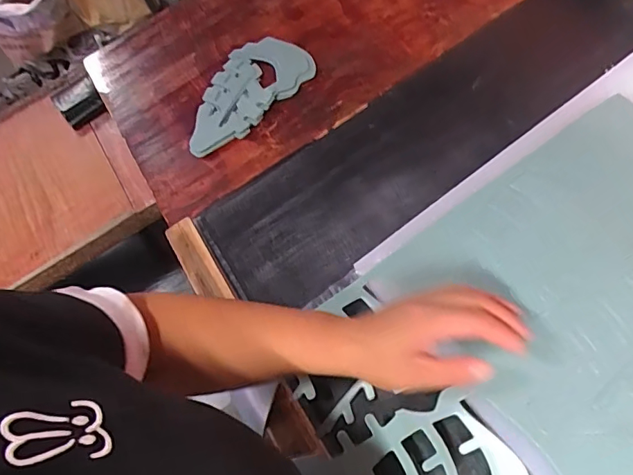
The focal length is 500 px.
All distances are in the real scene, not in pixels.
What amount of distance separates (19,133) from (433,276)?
105.9 centimetres

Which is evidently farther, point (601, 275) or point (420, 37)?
point (420, 37)

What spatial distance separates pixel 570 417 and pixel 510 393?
4.4 cm

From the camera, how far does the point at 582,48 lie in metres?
0.546

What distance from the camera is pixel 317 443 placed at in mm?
421

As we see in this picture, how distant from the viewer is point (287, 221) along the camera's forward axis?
559mm

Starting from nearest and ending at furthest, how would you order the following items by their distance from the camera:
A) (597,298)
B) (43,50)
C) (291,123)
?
1. (597,298)
2. (291,123)
3. (43,50)

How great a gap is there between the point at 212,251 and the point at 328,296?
0.512ft

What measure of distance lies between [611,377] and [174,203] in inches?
19.27

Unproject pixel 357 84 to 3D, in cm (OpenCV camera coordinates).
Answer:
(5.2, -19.3, 63.1)

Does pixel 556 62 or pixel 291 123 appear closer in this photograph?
pixel 556 62

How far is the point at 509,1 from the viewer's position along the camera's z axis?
2.091ft

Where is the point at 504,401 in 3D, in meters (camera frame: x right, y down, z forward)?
(0.149, 0.130, 0.395)

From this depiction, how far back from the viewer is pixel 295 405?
17.42 inches

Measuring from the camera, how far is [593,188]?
0.460 meters

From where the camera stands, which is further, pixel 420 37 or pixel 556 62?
pixel 420 37

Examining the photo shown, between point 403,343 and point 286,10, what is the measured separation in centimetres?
57.2

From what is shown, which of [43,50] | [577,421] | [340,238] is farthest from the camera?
[43,50]

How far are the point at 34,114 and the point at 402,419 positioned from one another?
1090mm

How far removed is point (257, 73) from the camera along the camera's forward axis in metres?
0.693

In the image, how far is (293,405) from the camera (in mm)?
442

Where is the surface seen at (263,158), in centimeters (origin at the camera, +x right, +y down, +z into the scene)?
(-6.6, -9.9, 62.6)

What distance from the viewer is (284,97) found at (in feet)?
2.168
